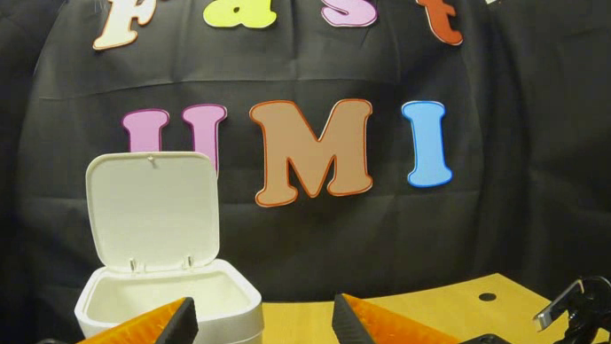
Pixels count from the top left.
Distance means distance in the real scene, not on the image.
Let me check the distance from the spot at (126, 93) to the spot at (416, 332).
86.0 cm

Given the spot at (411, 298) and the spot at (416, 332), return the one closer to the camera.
the spot at (416, 332)

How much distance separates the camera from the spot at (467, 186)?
75.6 cm

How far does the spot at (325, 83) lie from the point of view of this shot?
73.3 cm

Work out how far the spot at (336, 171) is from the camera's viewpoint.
73.7 cm

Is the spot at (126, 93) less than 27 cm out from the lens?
no

